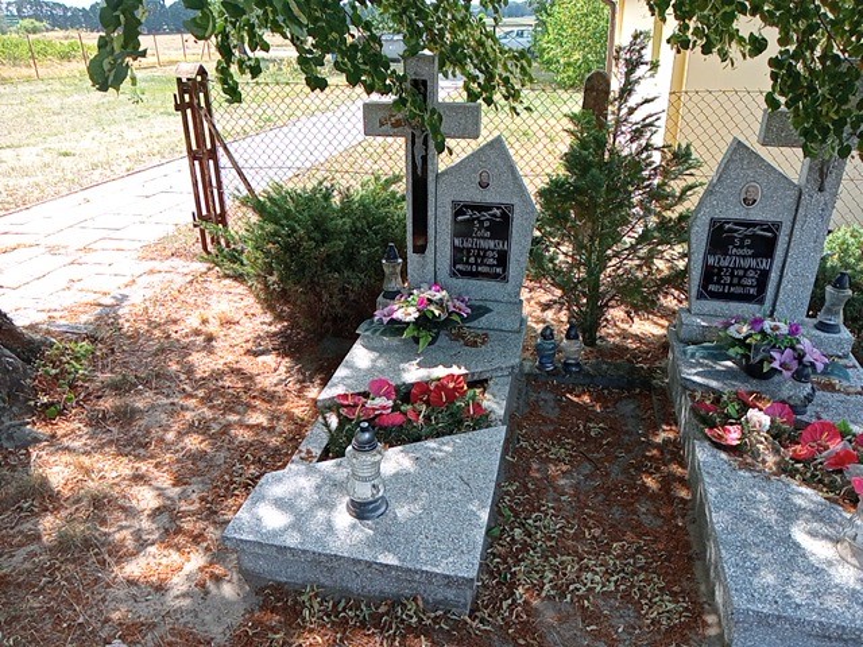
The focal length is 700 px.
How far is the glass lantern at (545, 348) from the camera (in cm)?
340.1
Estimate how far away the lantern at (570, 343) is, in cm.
337.5
